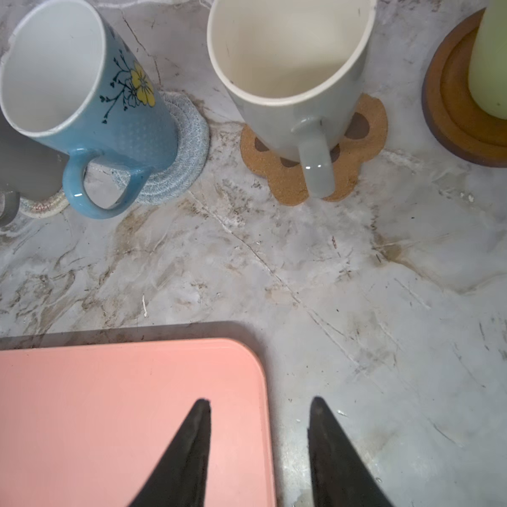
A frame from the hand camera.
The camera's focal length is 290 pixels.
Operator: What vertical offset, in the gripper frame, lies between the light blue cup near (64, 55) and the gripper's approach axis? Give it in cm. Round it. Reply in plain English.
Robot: Just 11 cm up.
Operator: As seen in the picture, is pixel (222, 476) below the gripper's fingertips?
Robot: Yes.
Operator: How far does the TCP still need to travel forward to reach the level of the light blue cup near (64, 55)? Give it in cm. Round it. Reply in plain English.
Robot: 17 cm or so.
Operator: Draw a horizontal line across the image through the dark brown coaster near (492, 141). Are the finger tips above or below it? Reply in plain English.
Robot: In the image, the finger tips are below the dark brown coaster near (492, 141).
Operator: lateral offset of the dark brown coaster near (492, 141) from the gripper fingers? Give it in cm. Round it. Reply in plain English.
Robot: Something like 16 cm to the right.
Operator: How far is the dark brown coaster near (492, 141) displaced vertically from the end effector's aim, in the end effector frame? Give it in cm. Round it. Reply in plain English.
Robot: Should be 6 cm up.
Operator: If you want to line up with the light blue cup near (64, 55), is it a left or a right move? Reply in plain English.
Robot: Left, judging by the image.
